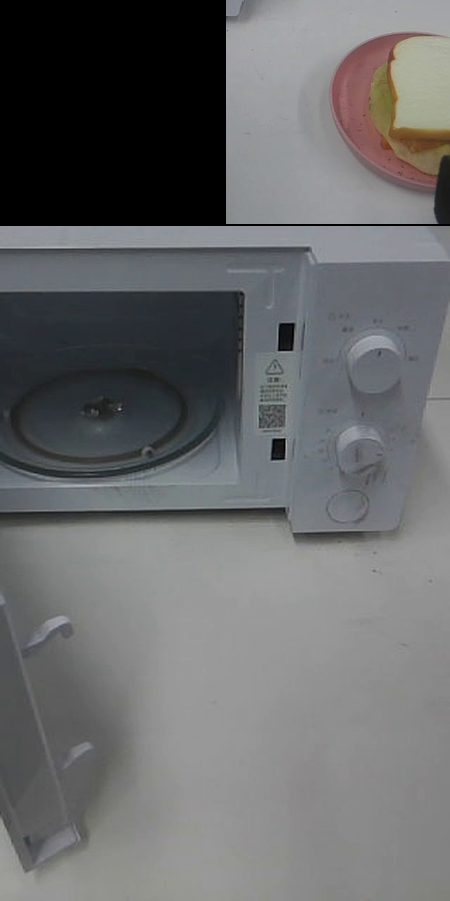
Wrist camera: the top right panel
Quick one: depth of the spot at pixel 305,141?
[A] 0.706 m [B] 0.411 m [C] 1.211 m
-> [B] 0.411 m
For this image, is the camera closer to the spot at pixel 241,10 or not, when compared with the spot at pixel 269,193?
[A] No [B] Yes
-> [A] No
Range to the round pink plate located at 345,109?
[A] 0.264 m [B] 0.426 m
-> [B] 0.426 m
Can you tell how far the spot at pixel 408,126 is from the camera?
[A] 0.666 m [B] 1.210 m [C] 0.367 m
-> [C] 0.367 m
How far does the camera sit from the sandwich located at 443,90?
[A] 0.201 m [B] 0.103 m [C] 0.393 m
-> [C] 0.393 m
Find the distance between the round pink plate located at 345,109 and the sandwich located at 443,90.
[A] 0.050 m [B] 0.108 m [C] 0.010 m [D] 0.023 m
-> [B] 0.108 m
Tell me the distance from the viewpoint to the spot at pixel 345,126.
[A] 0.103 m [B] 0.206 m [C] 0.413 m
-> [C] 0.413 m
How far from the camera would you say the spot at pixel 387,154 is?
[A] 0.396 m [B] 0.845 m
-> [A] 0.396 m
